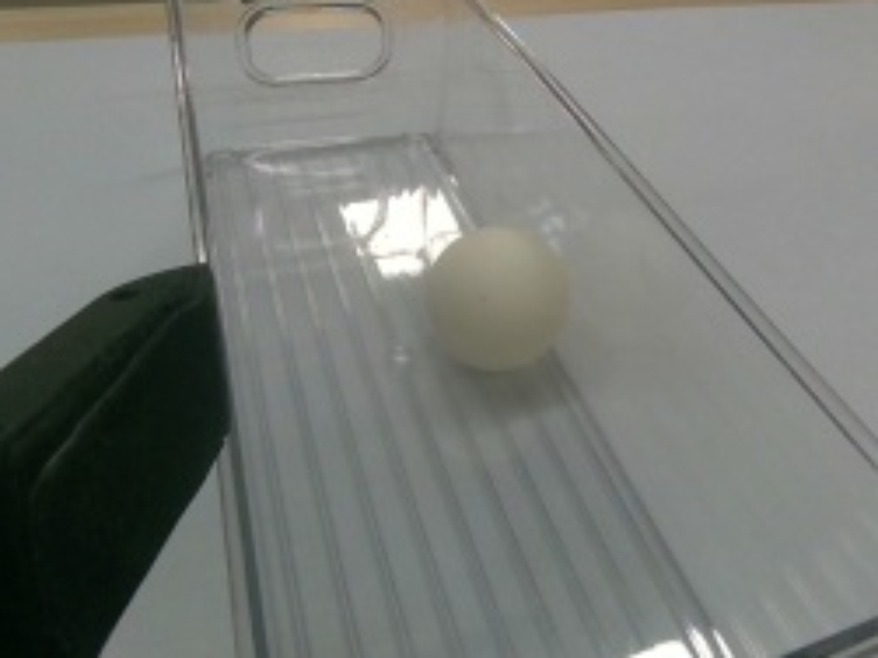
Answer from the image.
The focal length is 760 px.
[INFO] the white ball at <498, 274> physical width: 0.038 metres
